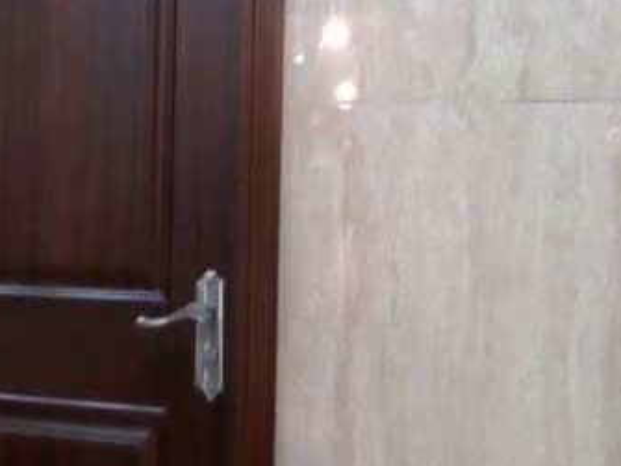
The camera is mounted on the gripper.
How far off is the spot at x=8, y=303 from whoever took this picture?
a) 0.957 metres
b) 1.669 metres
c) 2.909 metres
a)
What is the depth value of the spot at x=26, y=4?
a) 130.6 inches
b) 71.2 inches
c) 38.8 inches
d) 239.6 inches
c)
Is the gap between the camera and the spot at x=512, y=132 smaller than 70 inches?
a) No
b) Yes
b)
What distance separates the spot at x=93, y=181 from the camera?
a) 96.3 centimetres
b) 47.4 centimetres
a)
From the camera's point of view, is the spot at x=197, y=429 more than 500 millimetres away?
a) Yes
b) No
a)
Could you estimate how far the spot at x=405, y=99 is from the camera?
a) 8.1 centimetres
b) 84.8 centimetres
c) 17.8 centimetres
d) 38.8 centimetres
b)
